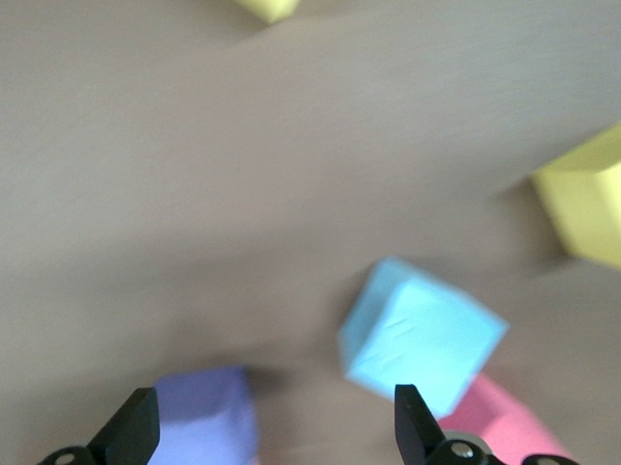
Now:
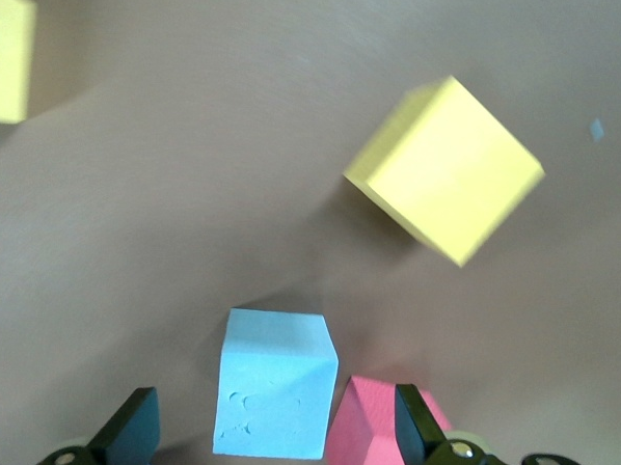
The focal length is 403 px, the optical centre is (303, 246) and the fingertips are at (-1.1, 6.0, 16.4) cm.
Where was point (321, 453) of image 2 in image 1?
[450, 410]
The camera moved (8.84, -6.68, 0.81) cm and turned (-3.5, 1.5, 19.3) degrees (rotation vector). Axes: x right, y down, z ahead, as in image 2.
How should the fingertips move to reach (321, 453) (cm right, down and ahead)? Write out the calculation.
Same point in image 1: (450, 410)
Lens distortion: small
With the camera's turn undone = (450, 410) rotated by (3.5, -1.5, -19.3) degrees = (476, 327)
Parallax in x = 476 - 321 = 155 px
Pixels from centre = 476 - 303 = 173 px
Depth = (focal length * move right - pixels from centre * move ahead) / parallax = (403 * 8.84 - 173 * 0.81) / 155 = (3562.52 - 140.13) / 155 = 3422.39 / 155 = 22.1 cm
Right of the camera = (x - centre x) * depth / focal length = (321 - 303) * 22.1 / 403 = 1.0 cm
Down from the camera = (y - centre y) * depth / focal length = (453 - 246) * 22.1 / 403 = 11.4 cm
From the fingertips = (right, down, depth) - fingertips = (1.0, 11.4, 22.1) - (-1.1, 6.0, 16.4) = (2.1, 5.4, 5.7) cm
Is that point where the fingertips would close? no
